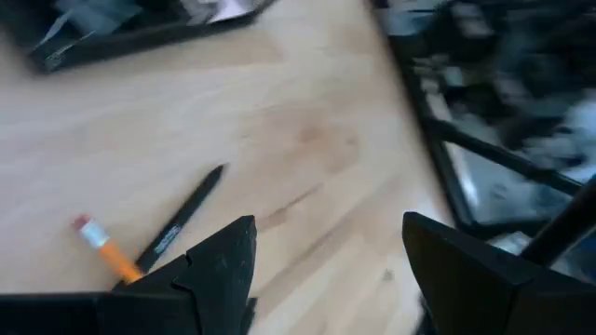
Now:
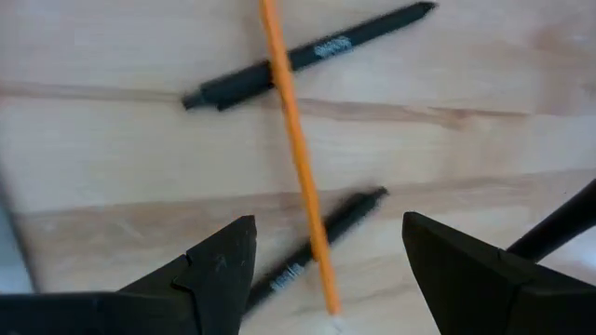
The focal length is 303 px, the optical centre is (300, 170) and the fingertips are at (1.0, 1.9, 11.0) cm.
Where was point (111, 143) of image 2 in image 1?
out of view
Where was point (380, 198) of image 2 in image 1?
[254, 306]
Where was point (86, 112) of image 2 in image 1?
out of view
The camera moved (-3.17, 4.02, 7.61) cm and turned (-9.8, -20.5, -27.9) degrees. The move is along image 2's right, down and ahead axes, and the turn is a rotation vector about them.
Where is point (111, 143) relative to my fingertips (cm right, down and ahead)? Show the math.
Same point in image 1: out of view, so can't triangulate
Estimated depth: about 11.8 cm
Right of the camera = (x - centre x) * depth / focal length = (111 - 300) * 11.8 / 303 = -7.4 cm
Down from the camera = (y - centre y) * depth / focal length = (143 - 170) * 11.8 / 303 = -1.1 cm
Offset = (right, down, depth) - fingertips = (-7.4, -1.1, 11.8) - (1.0, 1.9, 11.0) = (-8.4, -3.0, 0.8) cm
Would the fingertips close on that exact spot? no
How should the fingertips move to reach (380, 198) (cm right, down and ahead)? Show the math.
Same point in image 1: (254, 306)
Lens distortion: small
Corrected for the turn = (254, 306) rotated by (9.8, 20.5, 27.9) degrees = (317, 238)
Disparity in x = 317 - 380 = -63 px
Pixels from centre = 317 - 300 = 17 px
Depth = (focal length * move right - pixels from centre * move ahead) / disparity = (303 * (-3.17) - 17 * 7.61) / (-63) = (-960.51 - 129.37) / (-63) = -1089.88 / (-63) = 17.3 cm
Right of the camera = (x - centre x) * depth / focal length = (380 - 300) * 17.3 / 303 = 4.6 cm
Down from the camera = (y - centre y) * depth / focal length = (198 - 170) * 17.3 / 303 = 1.6 cm
Offset = (right, down, depth) - fingertips = (4.6, 1.6, 17.3) - (1.0, 1.9, 11.0) = (3.6, -0.3, 6.3) cm
Would the fingertips close on that exact spot? no
